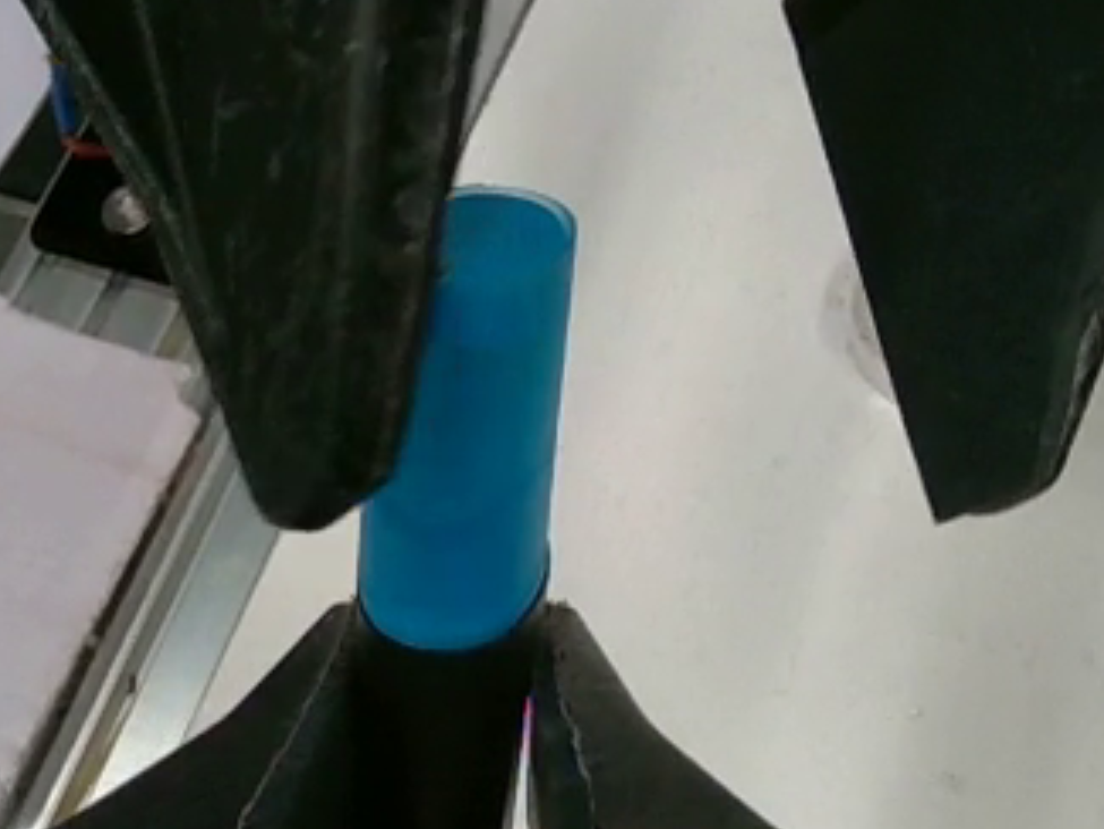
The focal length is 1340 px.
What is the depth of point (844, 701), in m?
0.357
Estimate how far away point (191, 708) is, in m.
0.389
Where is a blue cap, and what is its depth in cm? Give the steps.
Location: (453, 538)
Endpoints: (446, 651), (484, 187)
Size in pixels = sqrt((484 - 446)**2 + (651 - 187)**2) = 466 px
True size ~ 3.9 cm
Distance = focal length * true size / size in pixels = 1340 * 3.9 / 466 = 11.2 cm
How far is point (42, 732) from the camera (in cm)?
39.3
